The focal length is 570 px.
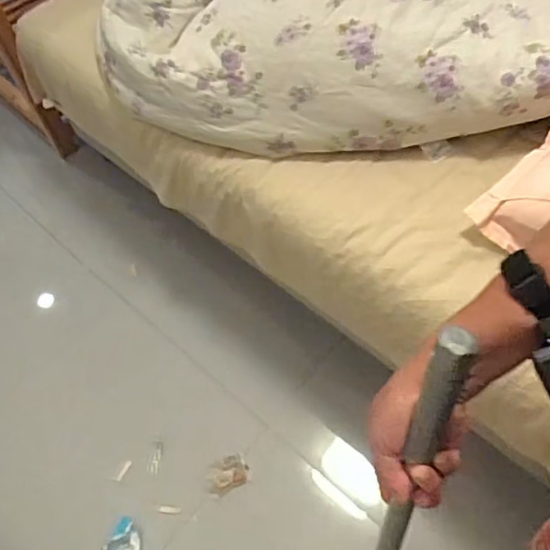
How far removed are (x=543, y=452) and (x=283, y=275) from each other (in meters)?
0.508

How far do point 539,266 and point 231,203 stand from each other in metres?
0.728

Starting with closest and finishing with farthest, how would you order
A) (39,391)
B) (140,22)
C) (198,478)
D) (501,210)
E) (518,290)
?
(518,290), (501,210), (140,22), (198,478), (39,391)

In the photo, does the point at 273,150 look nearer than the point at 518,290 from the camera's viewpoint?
No

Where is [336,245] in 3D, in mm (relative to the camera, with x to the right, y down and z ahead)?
(101, -49, 935)

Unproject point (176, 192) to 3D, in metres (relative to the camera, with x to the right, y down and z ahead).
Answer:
(-0.207, -0.176, 1.204)

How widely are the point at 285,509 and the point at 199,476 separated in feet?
0.650

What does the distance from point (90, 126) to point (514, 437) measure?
3.685ft

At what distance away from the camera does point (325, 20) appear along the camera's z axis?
3.035ft

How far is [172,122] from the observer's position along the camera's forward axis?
1089 millimetres

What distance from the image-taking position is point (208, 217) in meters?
1.176

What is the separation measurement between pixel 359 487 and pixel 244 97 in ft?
2.853

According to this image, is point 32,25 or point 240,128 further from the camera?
point 32,25

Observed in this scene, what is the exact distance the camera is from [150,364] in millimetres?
1429

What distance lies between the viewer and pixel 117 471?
4.445 feet

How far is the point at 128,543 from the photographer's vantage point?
1233 millimetres

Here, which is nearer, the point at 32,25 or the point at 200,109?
the point at 200,109

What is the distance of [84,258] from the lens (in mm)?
1830

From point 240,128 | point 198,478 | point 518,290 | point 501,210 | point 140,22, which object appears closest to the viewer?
point 518,290

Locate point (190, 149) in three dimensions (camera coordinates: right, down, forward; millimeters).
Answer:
(-164, -245, 1103)

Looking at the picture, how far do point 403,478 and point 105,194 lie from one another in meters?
1.592

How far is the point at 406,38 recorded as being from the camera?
0.903m

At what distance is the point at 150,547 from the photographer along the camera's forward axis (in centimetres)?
123.9
